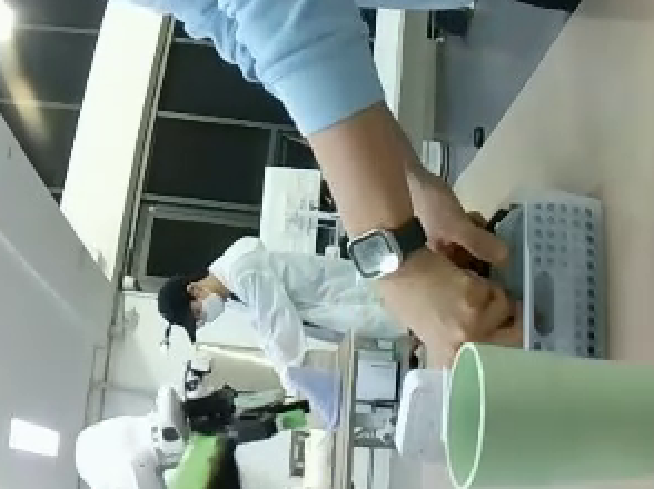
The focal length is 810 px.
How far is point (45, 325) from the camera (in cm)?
432.6
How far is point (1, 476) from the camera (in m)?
3.547
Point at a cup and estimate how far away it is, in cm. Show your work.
Location: (572, 414)
Edges: (582, 358), (582, 483)
Apparent size = 483 - 358 = 125 px
Physical size ≈ 7.3 cm
Depth = focal length · physical size / apparent size = 810 · 7.3 / 125 = 47.3 cm
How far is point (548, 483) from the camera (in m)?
0.444
